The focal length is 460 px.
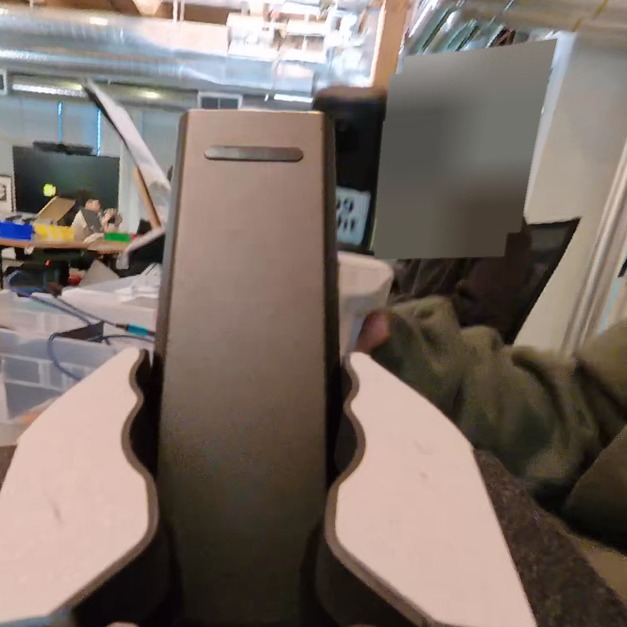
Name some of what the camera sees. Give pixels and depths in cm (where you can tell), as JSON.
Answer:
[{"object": "dark grey USB hub", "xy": [245, 320], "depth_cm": 12.1}, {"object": "blue braided USB cable", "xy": [52, 349]}, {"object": "olive sleeve", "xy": [587, 408], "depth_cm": 35.3}]

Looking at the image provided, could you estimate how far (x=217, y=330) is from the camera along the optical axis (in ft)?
0.390

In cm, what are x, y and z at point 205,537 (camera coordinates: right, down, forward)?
(-2.5, 5.2, 9.6)

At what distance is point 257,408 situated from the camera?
11.2 centimetres

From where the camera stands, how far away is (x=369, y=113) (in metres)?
0.274

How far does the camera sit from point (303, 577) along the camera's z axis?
0.314 feet

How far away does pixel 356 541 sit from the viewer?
0.225 ft

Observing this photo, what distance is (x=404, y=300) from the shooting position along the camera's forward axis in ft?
3.771

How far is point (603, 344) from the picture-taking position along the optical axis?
1.193 ft

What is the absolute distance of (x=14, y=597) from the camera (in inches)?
2.04
